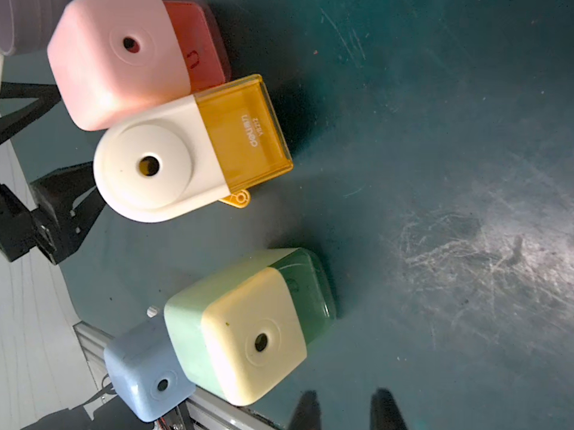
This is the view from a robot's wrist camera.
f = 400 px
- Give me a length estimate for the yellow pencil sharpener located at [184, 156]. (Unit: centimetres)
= 8.4
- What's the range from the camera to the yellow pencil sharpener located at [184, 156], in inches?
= 7.1
